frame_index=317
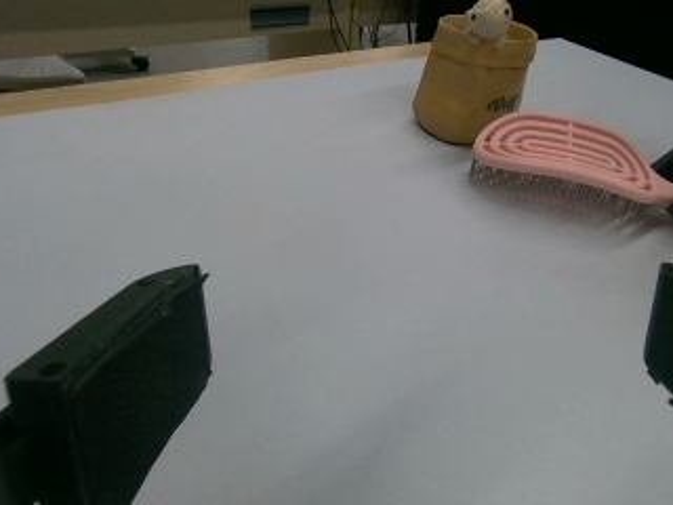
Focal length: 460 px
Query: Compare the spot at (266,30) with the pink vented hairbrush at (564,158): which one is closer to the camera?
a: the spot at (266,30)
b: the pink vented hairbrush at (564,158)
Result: b
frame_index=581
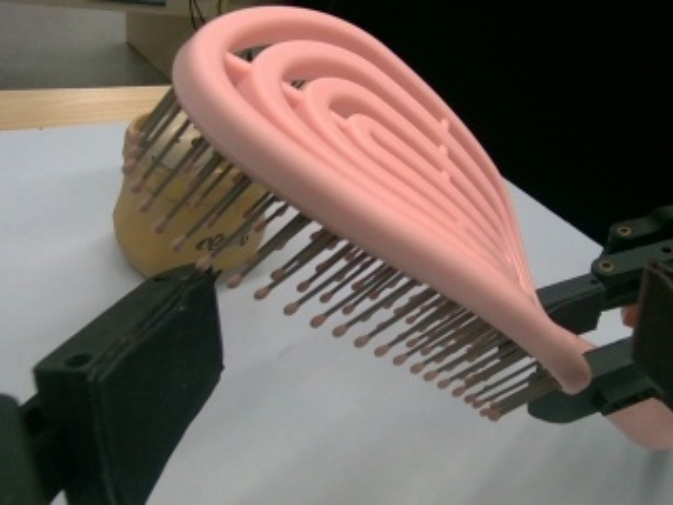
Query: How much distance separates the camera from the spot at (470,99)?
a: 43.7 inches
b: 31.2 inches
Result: a
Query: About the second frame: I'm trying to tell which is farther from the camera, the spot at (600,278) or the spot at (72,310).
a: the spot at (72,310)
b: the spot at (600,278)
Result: a
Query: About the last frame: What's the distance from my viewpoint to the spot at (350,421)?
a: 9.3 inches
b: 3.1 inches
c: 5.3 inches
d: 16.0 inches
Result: a
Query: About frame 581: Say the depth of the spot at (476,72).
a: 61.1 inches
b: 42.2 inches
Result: b
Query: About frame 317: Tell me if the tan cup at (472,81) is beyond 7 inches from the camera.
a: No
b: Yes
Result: b
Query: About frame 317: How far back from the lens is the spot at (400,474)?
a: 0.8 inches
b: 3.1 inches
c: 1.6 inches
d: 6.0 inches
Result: d
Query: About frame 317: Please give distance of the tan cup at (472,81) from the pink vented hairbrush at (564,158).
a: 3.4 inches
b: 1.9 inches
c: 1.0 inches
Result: a
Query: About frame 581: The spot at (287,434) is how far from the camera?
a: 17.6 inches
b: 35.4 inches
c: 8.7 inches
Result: c
